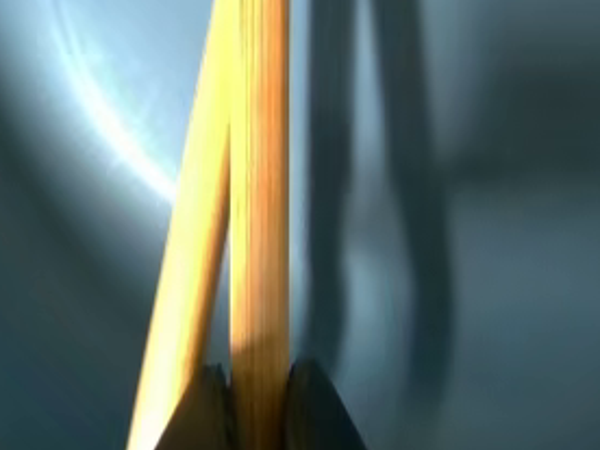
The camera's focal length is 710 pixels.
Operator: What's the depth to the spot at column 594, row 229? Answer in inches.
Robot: It's roughly 5.2in from the lens.
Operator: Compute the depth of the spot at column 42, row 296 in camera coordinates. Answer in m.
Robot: Estimated at 0.124m.
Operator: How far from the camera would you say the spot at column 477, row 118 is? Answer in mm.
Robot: 129mm from the camera.
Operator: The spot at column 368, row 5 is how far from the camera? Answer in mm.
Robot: The depth is 123mm.
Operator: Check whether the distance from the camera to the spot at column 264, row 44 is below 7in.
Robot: yes
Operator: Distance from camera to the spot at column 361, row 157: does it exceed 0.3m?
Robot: no
